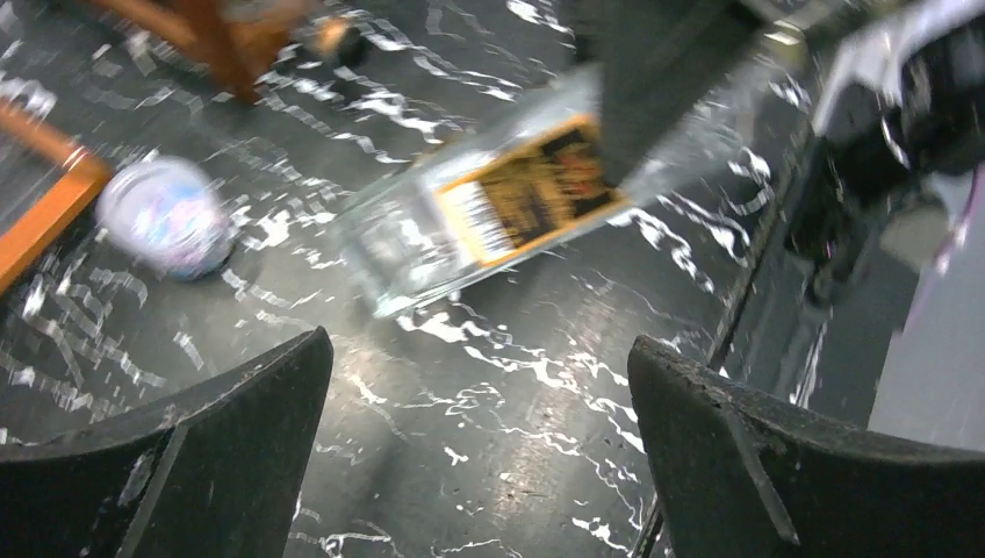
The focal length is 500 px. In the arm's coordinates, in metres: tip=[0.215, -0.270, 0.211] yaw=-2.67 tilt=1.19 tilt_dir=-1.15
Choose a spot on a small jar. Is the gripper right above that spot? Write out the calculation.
Small jar: at (163, 215)
Going straight down, the gripper lands at: (438, 399)
Gap right in the image ≈ -0.168 m
Gap up in the image ≈ 0.098 m
Image right, in the arm's axes = (cos(yaw), sin(yaw)) = (cos(-2.67), sin(-2.67)) = (-0.891, -0.454)
Image up, in the arm's axes = (-sin(yaw), cos(yaw)) = (0.454, -0.891)
Move = gap right × image right + gap up × image up = -0.168 × (-0.891, -0.454) + 0.098 × (0.454, -0.891) = (0.194, -0.011) m
Target = tip + move = (0.215, -0.270) + (0.194, -0.011) = (0.409, -0.281) m
Length of the move = √(0.194² + (-0.011)²) = 0.194 m
Lined up (within 0.02 m)? 0.194 ≥ 0.02, so no
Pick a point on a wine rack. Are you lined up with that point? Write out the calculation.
Wine rack: at (227, 29)
Going straight down, the gripper lands at: (438, 399)
Gap right in the image ≈ -0.144 m
Gap up in the image ≈ 0.218 m
Image right, in the arm's axes = (cos(yaw), sin(yaw)) = (cos(-2.67), sin(-2.67)) = (-0.891, -0.454)
Image up, in the arm's axes = (-sin(yaw), cos(yaw)) = (0.454, -0.891)
Move = gap right × image right + gap up × image up = -0.144 × (-0.891, -0.454) + 0.218 × (0.454, -0.891) = (0.227, -0.129) m
Target = tip + move = (0.215, -0.270) + (0.227, -0.129) = (0.442, -0.399) m
Length of the move = √(0.227² + (-0.129)²) = 0.261 m
Lined up (within 0.02 m)? 0.261 ≥ 0.02, so no
